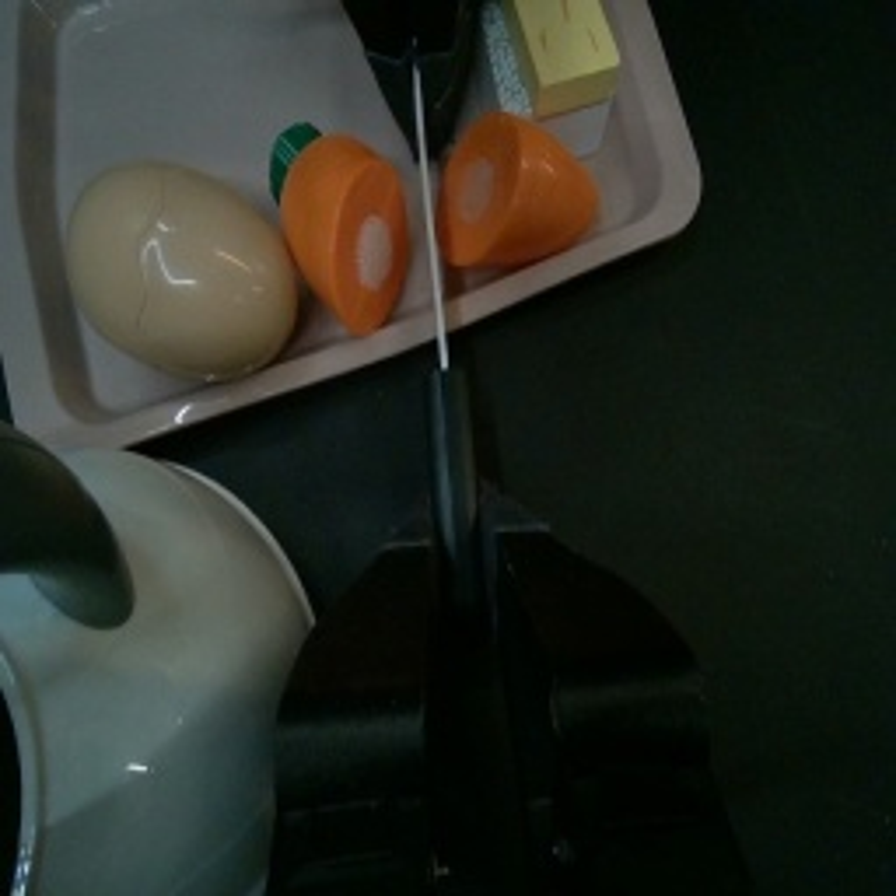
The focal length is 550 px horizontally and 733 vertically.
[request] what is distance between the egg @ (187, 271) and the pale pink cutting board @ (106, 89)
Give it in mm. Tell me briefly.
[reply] About 98 millimeters.
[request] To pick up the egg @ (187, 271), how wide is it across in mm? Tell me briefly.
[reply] My estimate is 60 millimeters.
